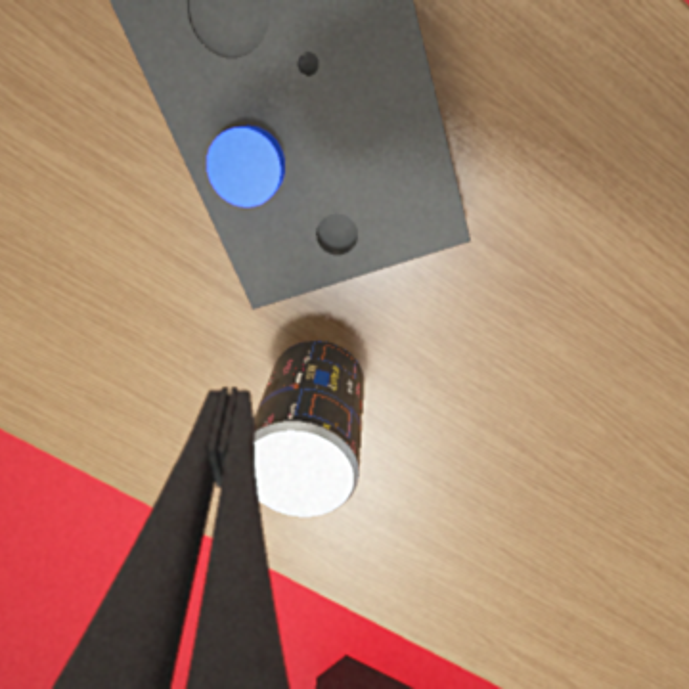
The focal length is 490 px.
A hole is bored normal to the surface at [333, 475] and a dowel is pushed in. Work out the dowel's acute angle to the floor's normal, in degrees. 0
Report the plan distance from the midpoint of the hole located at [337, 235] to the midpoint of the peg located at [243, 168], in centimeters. 6.5
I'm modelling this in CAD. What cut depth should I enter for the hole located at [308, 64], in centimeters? 0.7
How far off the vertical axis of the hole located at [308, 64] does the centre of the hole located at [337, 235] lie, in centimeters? 9.2
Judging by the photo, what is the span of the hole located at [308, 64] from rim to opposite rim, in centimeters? 1.1
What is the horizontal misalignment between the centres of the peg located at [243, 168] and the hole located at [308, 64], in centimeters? 6.1
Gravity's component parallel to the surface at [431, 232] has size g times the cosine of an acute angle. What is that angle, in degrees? 90
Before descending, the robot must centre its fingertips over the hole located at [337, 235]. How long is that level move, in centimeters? 2.0
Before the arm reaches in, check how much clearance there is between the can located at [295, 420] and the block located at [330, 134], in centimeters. 4.6
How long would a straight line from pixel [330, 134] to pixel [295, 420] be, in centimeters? 16.1
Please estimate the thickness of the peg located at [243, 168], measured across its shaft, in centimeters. 4.1
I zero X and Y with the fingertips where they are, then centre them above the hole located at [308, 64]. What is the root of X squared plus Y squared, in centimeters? 7.2
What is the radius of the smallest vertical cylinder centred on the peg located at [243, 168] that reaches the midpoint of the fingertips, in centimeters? 5.0
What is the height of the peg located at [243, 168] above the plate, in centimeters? 1.7
